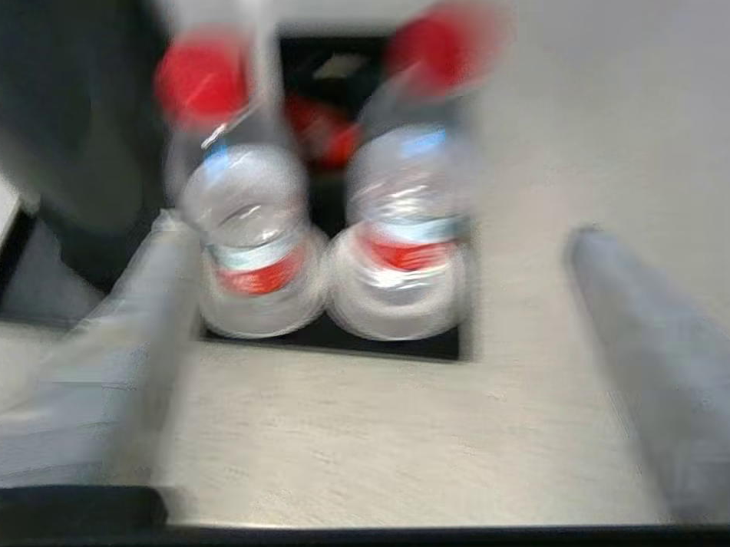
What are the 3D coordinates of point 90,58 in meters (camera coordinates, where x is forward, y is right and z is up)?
(0.226, -0.129, 0.101)

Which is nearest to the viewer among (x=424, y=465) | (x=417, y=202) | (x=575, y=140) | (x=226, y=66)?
(x=226, y=66)

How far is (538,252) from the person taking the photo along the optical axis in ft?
1.332

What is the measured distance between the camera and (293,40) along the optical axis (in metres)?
0.364

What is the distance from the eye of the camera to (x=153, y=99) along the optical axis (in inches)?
10.45

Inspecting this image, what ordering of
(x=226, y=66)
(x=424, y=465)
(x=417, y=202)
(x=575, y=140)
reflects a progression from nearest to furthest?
(x=226, y=66), (x=417, y=202), (x=424, y=465), (x=575, y=140)

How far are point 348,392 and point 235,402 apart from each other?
7.8 cm

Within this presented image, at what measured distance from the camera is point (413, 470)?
12.69 inches

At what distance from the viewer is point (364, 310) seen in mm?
368

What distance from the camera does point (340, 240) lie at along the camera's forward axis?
0.386 m

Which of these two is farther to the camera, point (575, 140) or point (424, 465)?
point (575, 140)

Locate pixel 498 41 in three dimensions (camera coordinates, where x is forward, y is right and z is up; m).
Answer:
(0.527, 0.141, 0.246)

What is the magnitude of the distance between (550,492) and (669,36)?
0.498 metres

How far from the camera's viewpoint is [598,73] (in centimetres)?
50.8

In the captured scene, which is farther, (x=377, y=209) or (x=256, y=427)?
(x=256, y=427)

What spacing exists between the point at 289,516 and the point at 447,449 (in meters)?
0.110

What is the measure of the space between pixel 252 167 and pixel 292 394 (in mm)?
177

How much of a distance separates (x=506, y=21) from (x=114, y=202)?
1.501 feet

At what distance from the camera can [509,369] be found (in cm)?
35.8

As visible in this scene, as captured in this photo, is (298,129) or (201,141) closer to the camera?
(201,141)

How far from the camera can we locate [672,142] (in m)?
0.466

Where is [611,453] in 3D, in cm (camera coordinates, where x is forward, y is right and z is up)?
(33.2, 16.4, -12.0)

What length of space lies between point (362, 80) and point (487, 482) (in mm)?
299
